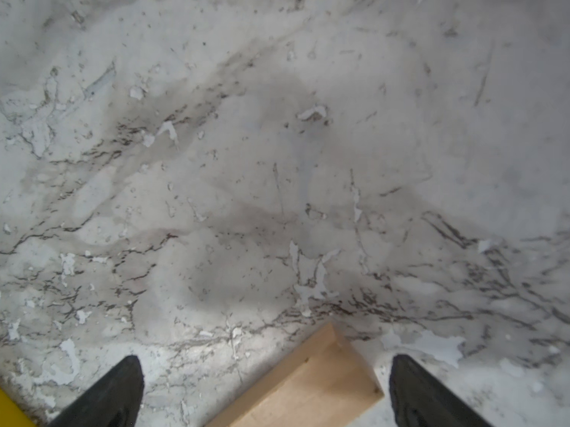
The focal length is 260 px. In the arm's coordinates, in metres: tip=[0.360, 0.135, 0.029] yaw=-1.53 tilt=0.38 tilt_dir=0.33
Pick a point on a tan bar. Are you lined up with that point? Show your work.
Tan bar: at (291, 395)
Spot straight below the gripper: (266, 339)
Gap right in the picture ≈ 0.012 m
Gap up in the picture ≈ -0.012 m
Picture right, in the arm's axes = (cos(yaw), sin(yaw)) = (cos(-1.53), sin(-1.53)) = (0.041, -0.999)
Picture up, in the arm's axes = (-sin(yaw), cos(yaw)) = (0.999, 0.041)
Move = gap right × picture right + gap up × picture up = 0.012 × (0.041, -0.999) + (-0.012) × (0.999, 0.041) = (-0.011, -0.012) m
Goal = tip + move = (0.360, 0.135) + (-0.011, -0.012) = (0.349, 0.123) m
Length of the move = √((-0.011)² + (-0.012)²) = 0.016 m
Lined up (within 0.02 m)? 0.016 < 0.02, so yes
